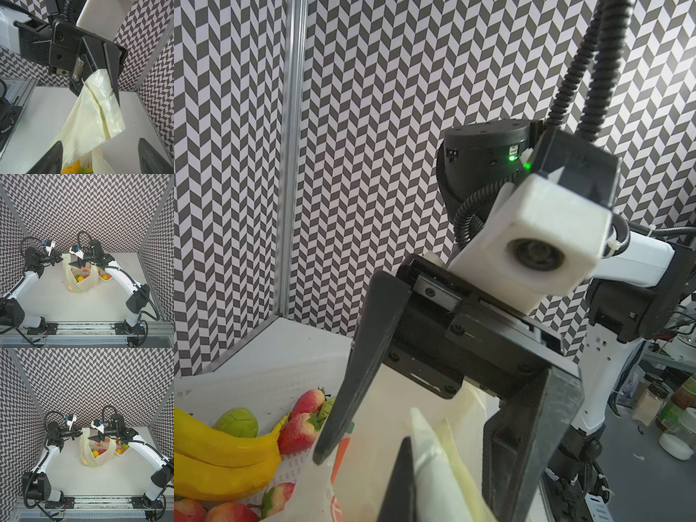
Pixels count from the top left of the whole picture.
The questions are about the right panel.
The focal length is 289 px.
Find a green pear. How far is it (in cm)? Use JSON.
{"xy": [236, 422], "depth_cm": 45.2}
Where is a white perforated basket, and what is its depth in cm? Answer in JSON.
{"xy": [251, 384], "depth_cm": 51.4}
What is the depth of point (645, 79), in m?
0.62
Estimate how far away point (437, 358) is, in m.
0.18
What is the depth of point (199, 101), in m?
0.47
